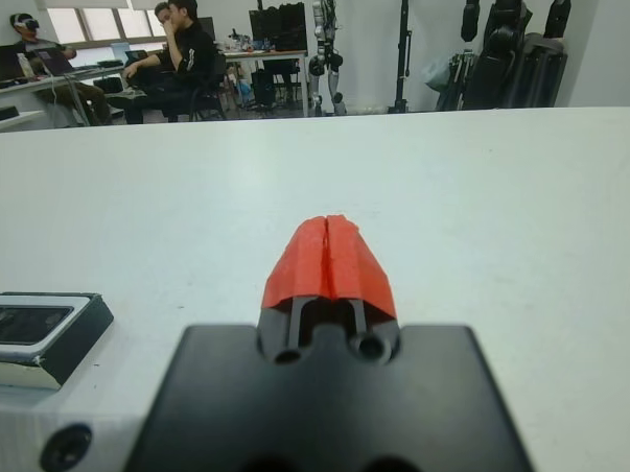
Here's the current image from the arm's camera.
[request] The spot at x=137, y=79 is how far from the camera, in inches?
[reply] The camera is 87.6 inches from the spot at x=137, y=79.
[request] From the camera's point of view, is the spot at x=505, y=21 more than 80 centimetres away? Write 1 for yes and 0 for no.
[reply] 1
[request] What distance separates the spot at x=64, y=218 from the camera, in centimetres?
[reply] It's 31.3 centimetres away.
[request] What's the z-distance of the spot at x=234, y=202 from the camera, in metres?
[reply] 0.323 metres from the camera.
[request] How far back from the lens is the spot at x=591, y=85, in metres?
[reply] 1.768 metres.
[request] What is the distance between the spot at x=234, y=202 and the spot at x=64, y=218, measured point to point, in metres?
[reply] It comes to 0.166 metres.
